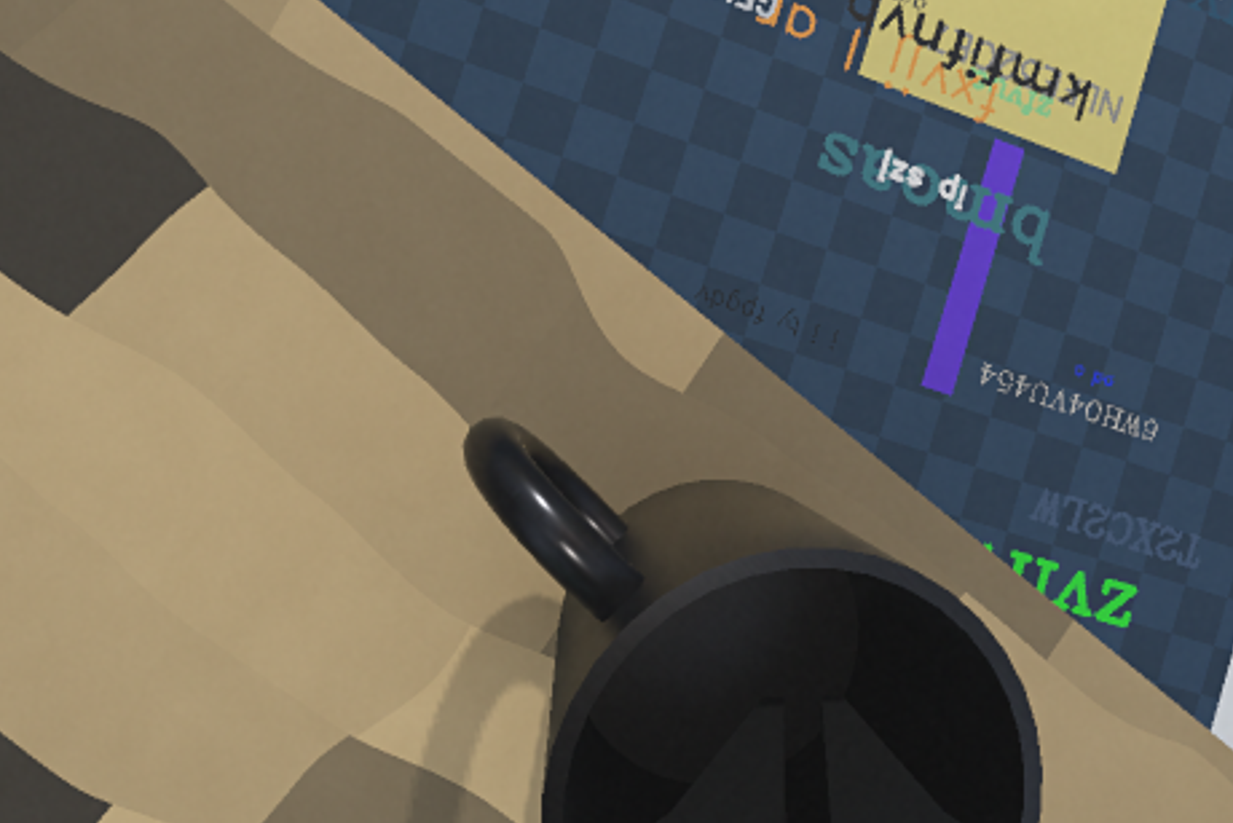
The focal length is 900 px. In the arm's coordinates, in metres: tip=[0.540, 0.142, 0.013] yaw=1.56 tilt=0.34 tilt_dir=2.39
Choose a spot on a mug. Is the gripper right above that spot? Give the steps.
Mug: pixel (746, 658)
Where the gripper would land: (734, 612)
Offset right in the image: about 0.002 m
Offset up in the image: about -0.012 m
Image right, in the arm's axes = (cos(yaw), sin(yaw)) = (cos(1.56), sin(1.56)) = (0.011, 1.000)
Image up, in the arm's axes = (-sin(yaw), cos(yaw)) = (-1.000, 0.011)
Move = offset right * image right + offset up * image up = 0.002 * (0.011, 1.000) + (-0.012) * (-1.000, 0.011) = (0.012, 0.002) m
Target = tip + move = (0.540, 0.142) + (0.012, 0.002) = (0.552, 0.144) m
Distance to move = sqrt(0.012^2 + 0.002^2) = 0.012 m
Lined up (within 0.02 m)? 0.012 < 0.02, so yes
